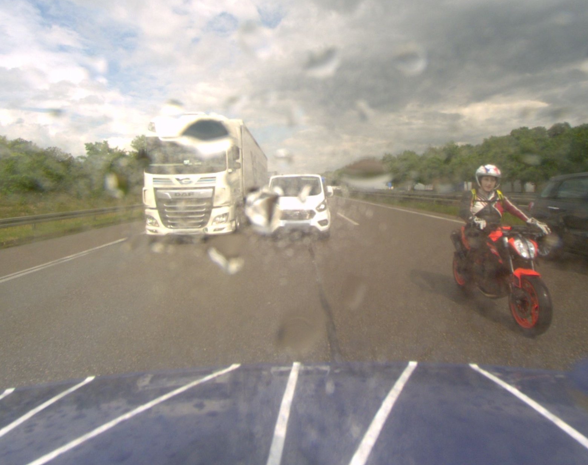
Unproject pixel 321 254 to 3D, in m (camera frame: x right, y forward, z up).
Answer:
(0.68, 8.58, -0.51)

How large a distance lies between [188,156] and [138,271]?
515 cm

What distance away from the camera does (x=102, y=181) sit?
96.3 feet

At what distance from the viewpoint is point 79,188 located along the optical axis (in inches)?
1082

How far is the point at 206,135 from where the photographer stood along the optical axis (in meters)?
9.36

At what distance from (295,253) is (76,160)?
2795 centimetres

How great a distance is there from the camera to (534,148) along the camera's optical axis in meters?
55.2

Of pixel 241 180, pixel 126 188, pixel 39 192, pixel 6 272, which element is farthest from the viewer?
pixel 126 188

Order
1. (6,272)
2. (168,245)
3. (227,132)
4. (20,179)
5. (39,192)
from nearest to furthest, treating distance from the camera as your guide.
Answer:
1. (6,272)
2. (227,132)
3. (168,245)
4. (20,179)
5. (39,192)

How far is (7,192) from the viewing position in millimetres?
21191

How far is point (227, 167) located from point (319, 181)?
3.26 metres

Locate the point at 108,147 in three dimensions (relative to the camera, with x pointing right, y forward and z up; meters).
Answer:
(-19.06, 34.83, 8.75)

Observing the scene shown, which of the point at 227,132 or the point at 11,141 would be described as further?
the point at 11,141

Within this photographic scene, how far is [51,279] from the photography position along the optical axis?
7.00m

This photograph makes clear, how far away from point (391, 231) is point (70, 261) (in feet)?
31.5

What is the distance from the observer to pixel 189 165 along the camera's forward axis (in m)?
11.4

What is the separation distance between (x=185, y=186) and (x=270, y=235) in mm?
2722

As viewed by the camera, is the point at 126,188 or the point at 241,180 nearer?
the point at 241,180

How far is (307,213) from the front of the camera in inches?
395

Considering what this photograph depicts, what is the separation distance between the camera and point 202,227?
9674 millimetres

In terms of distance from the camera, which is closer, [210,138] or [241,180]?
[210,138]

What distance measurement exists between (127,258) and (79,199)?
22096mm

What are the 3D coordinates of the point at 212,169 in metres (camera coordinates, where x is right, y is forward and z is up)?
(-2.31, 9.62, 1.79)
